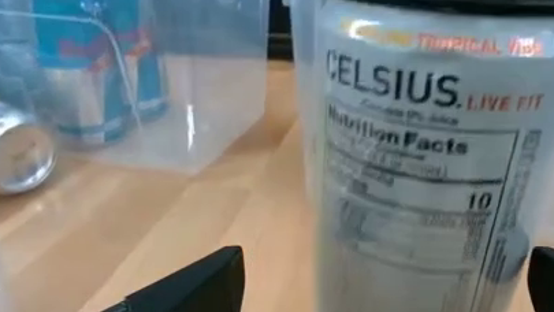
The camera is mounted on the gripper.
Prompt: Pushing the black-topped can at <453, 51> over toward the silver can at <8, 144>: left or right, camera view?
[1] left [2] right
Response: [1]

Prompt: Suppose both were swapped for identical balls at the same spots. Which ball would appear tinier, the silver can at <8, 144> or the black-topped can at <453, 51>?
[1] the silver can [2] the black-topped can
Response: [1]

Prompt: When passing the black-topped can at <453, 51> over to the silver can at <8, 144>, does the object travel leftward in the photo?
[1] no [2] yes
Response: [2]

